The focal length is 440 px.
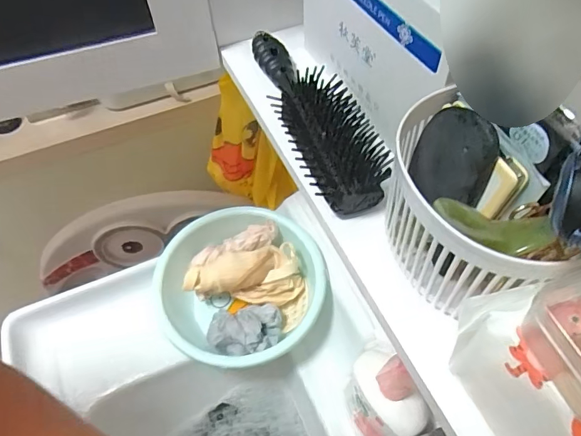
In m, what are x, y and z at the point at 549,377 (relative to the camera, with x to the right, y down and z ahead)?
(0.097, 0.060, 0.165)

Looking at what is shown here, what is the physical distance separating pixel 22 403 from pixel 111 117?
0.586 m

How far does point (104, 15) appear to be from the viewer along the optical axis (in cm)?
38.1

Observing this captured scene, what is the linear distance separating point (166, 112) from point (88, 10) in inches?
18.54

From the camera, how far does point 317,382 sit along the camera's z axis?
23.81 inches

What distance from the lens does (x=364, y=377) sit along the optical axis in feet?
1.597

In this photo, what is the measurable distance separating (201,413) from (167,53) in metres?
0.496

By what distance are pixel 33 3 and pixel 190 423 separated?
0.548m

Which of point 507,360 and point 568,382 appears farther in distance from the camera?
point 507,360

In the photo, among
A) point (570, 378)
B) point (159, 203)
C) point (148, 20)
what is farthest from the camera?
point (159, 203)

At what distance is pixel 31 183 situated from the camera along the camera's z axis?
2.754ft

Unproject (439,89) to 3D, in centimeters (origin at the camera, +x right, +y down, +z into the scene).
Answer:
(8.7, -7.5, 25.8)

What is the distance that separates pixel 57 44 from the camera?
0.384 metres

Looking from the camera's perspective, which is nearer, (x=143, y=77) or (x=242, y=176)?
(x=143, y=77)

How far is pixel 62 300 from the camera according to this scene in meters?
0.625

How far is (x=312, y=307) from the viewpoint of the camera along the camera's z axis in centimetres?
57.3

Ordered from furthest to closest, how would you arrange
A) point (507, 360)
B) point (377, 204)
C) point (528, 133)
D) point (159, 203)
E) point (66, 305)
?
point (159, 203), point (66, 305), point (377, 204), point (528, 133), point (507, 360)

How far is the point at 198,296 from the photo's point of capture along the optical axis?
63.9 centimetres

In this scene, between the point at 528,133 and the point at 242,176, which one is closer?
the point at 528,133

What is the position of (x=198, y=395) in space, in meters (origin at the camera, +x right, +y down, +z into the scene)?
(-0.137, 0.262, 0.652)

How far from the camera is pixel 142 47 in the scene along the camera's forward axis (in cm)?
39.7

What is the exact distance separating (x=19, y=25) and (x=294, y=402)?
561 mm

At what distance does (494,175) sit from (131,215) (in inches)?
24.21
